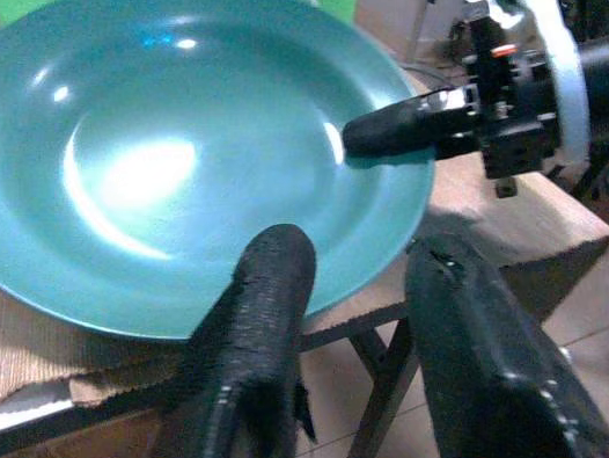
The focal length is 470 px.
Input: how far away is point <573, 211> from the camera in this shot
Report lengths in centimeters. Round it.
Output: 30 centimetres
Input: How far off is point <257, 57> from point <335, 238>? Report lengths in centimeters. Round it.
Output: 12 centimetres
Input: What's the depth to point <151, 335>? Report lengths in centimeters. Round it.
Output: 17 centimetres
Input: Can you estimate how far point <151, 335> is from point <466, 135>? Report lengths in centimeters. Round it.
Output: 16 centimetres
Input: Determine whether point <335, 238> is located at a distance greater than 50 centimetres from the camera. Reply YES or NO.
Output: NO
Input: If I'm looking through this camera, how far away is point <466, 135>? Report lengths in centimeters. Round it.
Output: 22 centimetres
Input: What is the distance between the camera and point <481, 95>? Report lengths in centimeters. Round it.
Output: 21 centimetres
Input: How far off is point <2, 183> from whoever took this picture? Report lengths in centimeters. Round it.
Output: 20 centimetres
